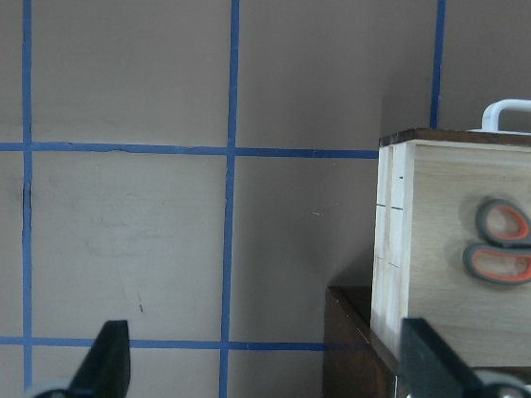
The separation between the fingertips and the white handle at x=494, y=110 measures 0.333 meters.
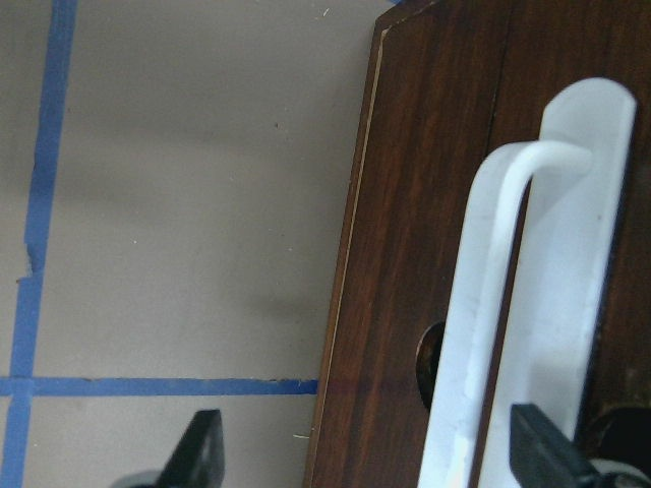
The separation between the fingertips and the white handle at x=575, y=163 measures 0.104 meters.
